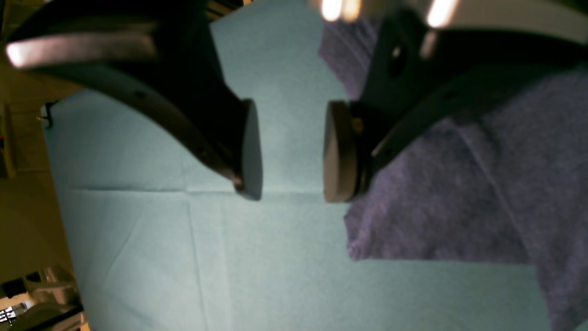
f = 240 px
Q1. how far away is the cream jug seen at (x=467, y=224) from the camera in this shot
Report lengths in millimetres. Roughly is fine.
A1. Cream jug not found

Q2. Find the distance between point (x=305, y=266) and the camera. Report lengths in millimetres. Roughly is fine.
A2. 237

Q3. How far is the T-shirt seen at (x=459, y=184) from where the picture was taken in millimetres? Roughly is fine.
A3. 148

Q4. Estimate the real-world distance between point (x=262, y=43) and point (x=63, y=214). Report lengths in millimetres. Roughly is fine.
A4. 684

